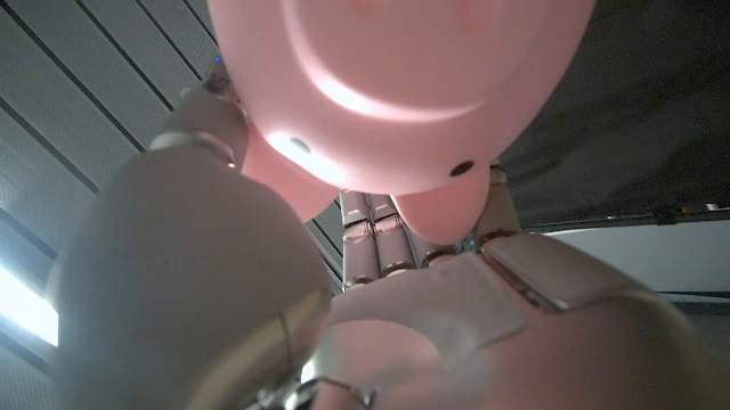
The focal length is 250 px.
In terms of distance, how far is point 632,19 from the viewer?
476 mm

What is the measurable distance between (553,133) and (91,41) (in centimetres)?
151.7

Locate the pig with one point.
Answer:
(398, 79)

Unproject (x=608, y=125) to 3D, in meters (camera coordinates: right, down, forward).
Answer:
(0.570, -0.181, 0.581)

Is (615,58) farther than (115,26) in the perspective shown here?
No

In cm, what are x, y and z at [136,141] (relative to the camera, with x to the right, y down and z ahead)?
(-84.0, -24.2, 95.5)

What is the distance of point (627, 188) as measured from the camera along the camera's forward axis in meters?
0.640

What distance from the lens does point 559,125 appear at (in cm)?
62.4

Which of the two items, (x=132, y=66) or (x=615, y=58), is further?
(x=132, y=66)

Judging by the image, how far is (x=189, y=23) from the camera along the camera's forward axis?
1.044 m

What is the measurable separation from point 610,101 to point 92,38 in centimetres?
158.2

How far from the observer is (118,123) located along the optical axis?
934 mm

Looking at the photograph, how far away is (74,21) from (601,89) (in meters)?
1.601

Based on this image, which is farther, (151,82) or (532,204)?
(151,82)

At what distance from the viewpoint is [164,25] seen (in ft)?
3.292

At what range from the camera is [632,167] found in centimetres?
61.1

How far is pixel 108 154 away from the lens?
91.8cm

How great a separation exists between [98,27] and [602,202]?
5.612 ft
